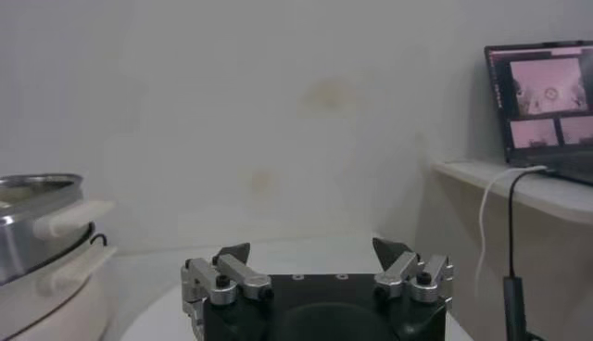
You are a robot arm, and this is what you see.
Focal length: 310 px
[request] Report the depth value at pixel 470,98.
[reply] 695 mm
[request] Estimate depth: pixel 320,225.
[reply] 709 mm
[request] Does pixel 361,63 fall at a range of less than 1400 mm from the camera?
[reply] yes
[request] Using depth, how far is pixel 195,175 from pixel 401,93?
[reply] 486 mm
